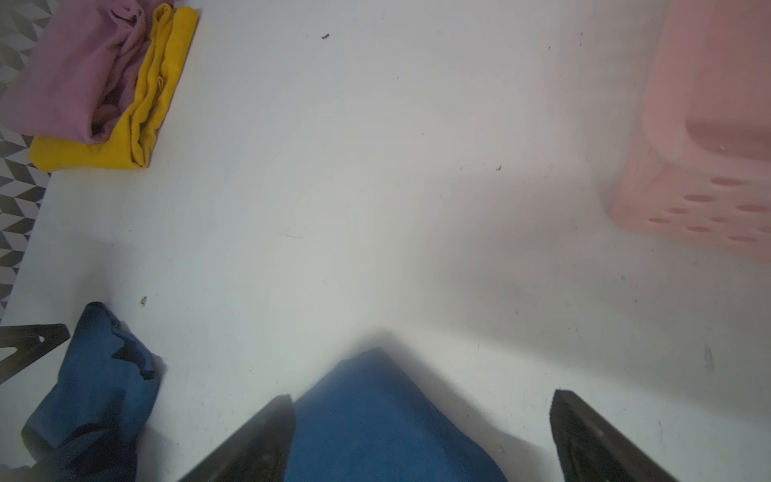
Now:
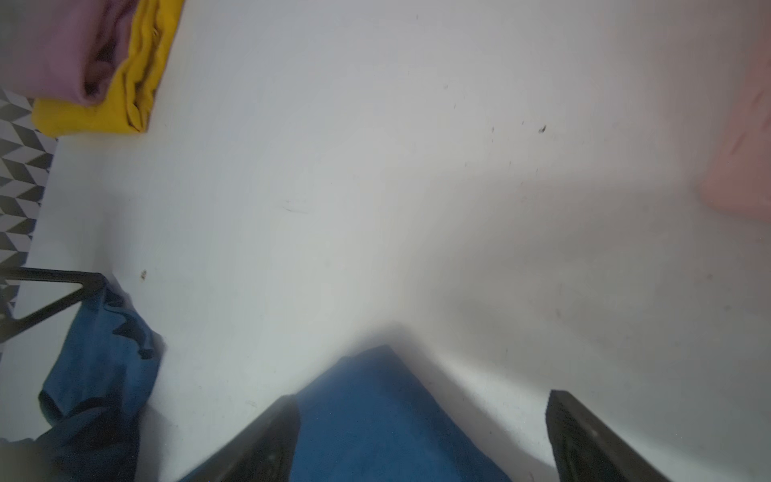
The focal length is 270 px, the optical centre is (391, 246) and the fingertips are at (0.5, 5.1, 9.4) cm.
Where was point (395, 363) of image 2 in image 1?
[387, 363]
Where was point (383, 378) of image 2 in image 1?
[377, 376]
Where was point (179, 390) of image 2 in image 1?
[180, 408]
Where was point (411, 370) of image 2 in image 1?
[401, 367]
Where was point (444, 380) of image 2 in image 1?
[429, 375]
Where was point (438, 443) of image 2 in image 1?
[424, 424]
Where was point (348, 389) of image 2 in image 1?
[345, 389]
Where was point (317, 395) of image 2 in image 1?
[318, 398]
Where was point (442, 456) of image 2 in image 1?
[428, 435]
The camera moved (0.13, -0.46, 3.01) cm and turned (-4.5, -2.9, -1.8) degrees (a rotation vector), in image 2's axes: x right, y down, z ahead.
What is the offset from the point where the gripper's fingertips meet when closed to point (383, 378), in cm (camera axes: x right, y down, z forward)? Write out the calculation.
Match in image 1: (377, 376)
Lens distortion: small
With the camera's turn undone = (377, 376) rotated by (4.5, 2.9, 1.8) degrees = (387, 350)
Parallax in y = 350 - 378 = -28 px
Pixels from centre = 350 - 246 = 104 px
Depth = (focal length × move down - pixels from centre × move ahead) / parallax = (270 × (-0.46) - 104 × 3.01) / (-28) = (-124.2 - 313.04) / (-28) = -437.24 / (-28) = 15.6 cm
Right of the camera ≈ -0.4 cm
Down from the camera ≈ 7.1 cm
From the fingertips = (right, down, depth) - fingertips = (-0.4, 7.1, 15.6) - (0.5, 5.1, 9.4) = (-0.9, 2.0, 6.2) cm
Is that point where the fingertips would close? no
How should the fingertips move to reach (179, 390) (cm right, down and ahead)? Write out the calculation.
Match in image 1: (180, 408)
Lens distortion: small
With the camera's turn undone = (180, 408) rotated by (4.5, 2.9, 1.8) degrees = (205, 369)
Parallax in x = 205 - 179 = 26 px
Pixels from centre = 205 - 391 = -186 px
Depth = (focal length × move right - pixels from centre × move ahead) / parallax = (270 × 0.13 - (-186) × 3.01) / 26 = (35.1 - (-559.86)) / 26 = 594.96 / 26 = 22.9 cm
Right of the camera ≈ -18.0 cm
Down from the camera ≈ 11.4 cm
From the fingertips = (right, down, depth) - fingertips = (-18.0, 11.4, 22.9) - (0.5, 5.1, 9.4) = (-18.5, 6.3, 13.5) cm
Is that point where the fingertips would close? no
